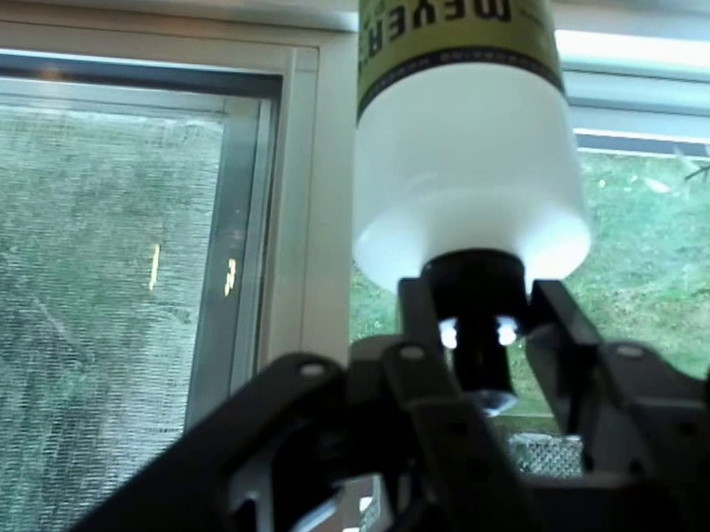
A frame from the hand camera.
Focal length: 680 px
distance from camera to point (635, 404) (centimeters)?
10.6 cm
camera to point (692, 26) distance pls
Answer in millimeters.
335 mm
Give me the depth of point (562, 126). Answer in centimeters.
17.2 cm
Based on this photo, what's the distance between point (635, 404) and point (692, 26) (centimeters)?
29.5 cm
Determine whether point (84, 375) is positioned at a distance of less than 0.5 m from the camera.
yes
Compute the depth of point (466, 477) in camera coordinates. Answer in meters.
0.087 m
